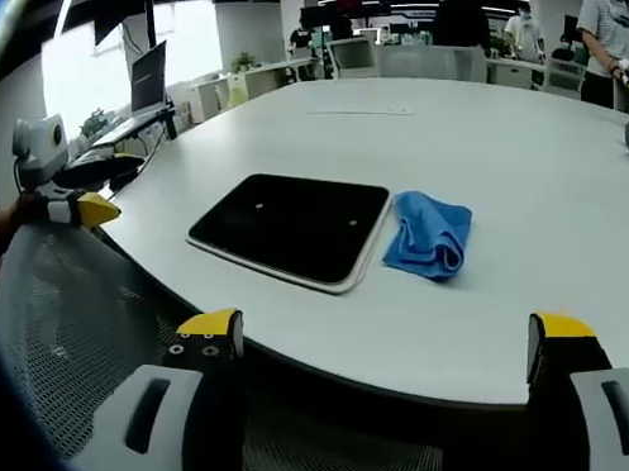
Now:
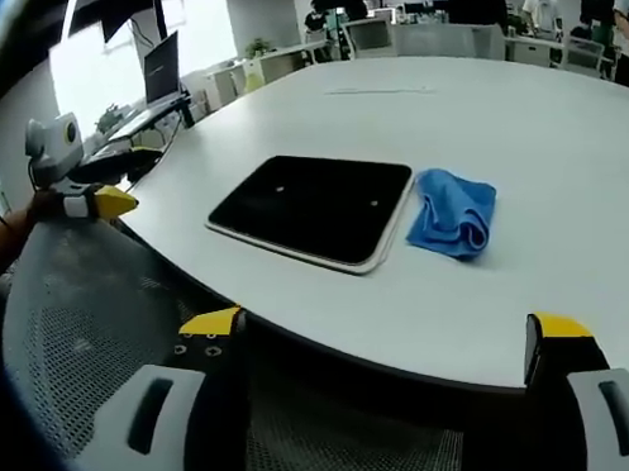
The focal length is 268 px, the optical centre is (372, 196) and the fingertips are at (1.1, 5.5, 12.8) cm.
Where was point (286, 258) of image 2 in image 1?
[264, 276]
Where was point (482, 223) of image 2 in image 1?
[457, 245]
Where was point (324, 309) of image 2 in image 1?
[302, 328]
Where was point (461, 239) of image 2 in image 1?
[436, 261]
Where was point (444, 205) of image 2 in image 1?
[420, 228]
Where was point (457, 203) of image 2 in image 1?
[433, 226]
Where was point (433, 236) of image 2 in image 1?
[409, 257]
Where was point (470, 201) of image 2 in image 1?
[445, 224]
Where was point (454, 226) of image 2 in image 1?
[430, 247]
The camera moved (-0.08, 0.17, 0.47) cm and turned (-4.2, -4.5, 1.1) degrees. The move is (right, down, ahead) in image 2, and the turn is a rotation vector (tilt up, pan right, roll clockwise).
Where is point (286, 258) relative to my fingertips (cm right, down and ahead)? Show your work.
Match in image 1: (264, 276)
Lens distortion: small
Corrected for the turn = (264, 276) rotated by (4.2, 4.5, -1.1) degrees = (291, 255)
Parallax in x = 291 - 286 = 5 px, too small to triangulate
Estimated depth ≈ 23.8 cm
Right of the camera ≈ -8.1 cm
Down from the camera ≈ 5.9 cm
From the fingertips = (right, down, depth) - fingertips = (-8.1, 5.9, 23.8) - (1.1, 5.5, 12.8) = (-9.2, 0.4, 11.0) cm
Would the fingertips close on that exact spot? no
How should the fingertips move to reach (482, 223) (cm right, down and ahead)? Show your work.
Match in image 1: (457, 245)
Lens distortion: small
Corrected for the turn = (457, 245) rotated by (4.2, 4.5, -1.1) degrees = (481, 224)
Parallax in x = 481 - 482 = -1 px, too small to triangulate
Estimated depth ≈ 19.5 cm
Right of the camera ≈ 8.5 cm
Down from the camera ≈ 2.1 cm
From the fingertips = (right, down, depth) - fingertips = (8.5, 2.1, 19.5) - (1.1, 5.5, 12.8) = (7.4, -3.4, 6.7) cm
Would the fingertips close on that exact spot? no
